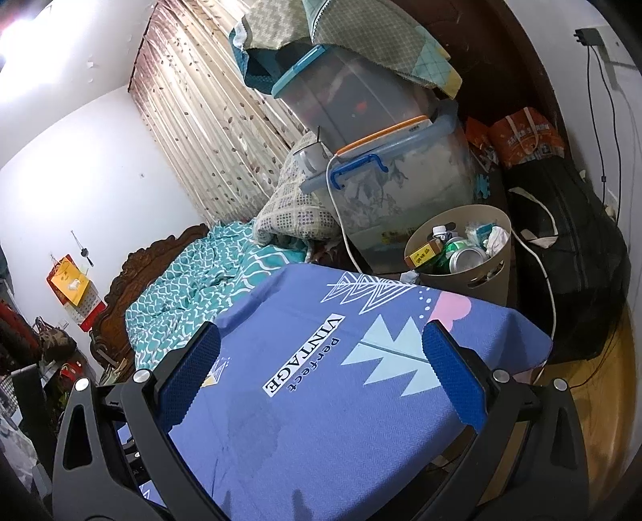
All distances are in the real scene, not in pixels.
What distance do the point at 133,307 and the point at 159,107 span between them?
6.510 feet

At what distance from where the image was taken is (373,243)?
74.1 centimetres

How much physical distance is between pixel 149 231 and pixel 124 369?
139.3cm

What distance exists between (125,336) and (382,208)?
2.392m

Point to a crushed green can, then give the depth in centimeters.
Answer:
[461,254], 34.5 centimeters

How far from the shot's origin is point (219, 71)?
4.067 feet

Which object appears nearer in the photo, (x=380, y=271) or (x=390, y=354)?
(x=390, y=354)

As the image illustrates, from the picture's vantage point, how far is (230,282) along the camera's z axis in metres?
1.169

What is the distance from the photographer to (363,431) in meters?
0.203

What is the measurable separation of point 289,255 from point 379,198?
429 millimetres

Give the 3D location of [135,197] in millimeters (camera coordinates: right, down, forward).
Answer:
(-1964, -634, 2000)

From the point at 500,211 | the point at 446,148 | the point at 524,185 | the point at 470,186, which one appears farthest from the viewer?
the point at 524,185

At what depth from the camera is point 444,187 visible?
1.686 ft

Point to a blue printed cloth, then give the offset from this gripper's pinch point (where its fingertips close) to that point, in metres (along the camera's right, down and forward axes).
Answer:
(321,400), offset (-0.002, 0.141, 0.139)

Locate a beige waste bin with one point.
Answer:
[477, 273]

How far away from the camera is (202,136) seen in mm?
1745

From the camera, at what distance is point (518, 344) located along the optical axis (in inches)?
7.85

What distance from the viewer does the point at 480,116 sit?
0.925 m

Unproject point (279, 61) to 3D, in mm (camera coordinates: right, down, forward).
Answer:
(-136, -625, 598)

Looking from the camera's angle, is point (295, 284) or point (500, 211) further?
point (295, 284)
